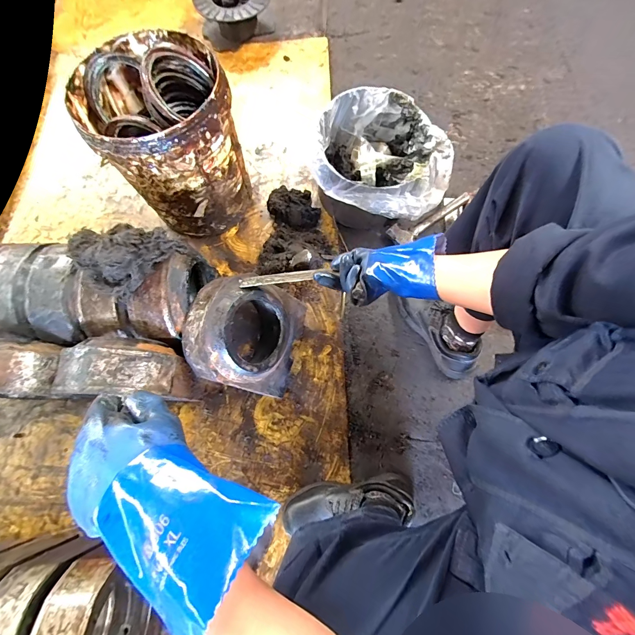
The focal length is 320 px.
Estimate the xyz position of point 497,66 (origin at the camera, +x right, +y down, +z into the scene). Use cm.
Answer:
(67.3, -93.6, 120.2)

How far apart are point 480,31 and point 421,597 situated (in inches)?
70.33

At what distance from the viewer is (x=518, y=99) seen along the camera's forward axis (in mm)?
1135

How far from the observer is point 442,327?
71.2 cm

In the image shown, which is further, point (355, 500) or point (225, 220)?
point (225, 220)

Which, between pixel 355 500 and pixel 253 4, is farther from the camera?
pixel 253 4

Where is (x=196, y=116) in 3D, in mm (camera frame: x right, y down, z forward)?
(-226, -374, 598)

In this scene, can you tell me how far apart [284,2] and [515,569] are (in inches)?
70.15

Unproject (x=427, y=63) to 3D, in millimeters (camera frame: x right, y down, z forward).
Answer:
(406, -935, 1183)

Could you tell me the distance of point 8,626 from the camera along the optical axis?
47.8 cm

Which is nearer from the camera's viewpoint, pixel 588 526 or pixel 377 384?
pixel 588 526

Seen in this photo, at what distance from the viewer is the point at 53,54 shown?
1.163 meters

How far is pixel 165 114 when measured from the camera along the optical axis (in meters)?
0.605

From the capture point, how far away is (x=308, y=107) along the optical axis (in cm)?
113.1

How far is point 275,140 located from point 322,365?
0.824 m

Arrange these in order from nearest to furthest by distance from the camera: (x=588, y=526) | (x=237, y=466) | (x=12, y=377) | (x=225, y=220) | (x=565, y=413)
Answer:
1. (x=588, y=526)
2. (x=565, y=413)
3. (x=12, y=377)
4. (x=237, y=466)
5. (x=225, y=220)

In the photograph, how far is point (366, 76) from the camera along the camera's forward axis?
1.133 m

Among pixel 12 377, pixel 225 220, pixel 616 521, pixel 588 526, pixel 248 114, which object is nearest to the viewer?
pixel 616 521

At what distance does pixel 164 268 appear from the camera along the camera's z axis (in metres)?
0.611

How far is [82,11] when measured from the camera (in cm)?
119.5

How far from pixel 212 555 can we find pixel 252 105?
1.280 m

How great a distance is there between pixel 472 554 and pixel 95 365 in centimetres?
61.9

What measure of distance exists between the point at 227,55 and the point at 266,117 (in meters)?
0.271
